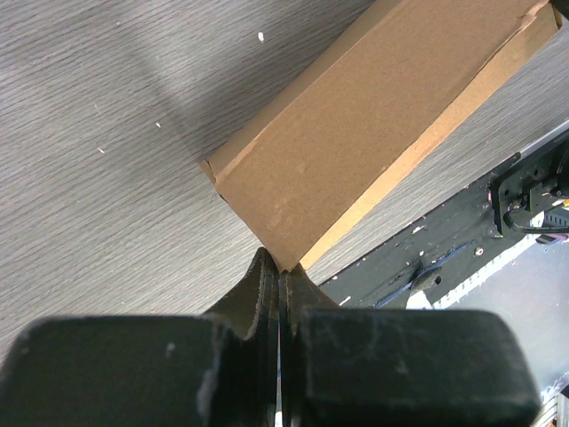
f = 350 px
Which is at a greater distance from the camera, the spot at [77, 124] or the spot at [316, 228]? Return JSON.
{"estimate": "spot at [77, 124]"}
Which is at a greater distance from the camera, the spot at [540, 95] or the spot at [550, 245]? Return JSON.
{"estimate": "spot at [550, 245]"}
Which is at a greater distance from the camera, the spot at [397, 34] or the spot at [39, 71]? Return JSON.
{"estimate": "spot at [39, 71]"}
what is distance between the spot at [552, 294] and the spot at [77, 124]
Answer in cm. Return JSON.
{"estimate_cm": 57.3}
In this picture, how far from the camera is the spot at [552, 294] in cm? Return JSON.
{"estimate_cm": 46.8}
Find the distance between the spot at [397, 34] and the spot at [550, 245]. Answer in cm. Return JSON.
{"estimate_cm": 41.1}
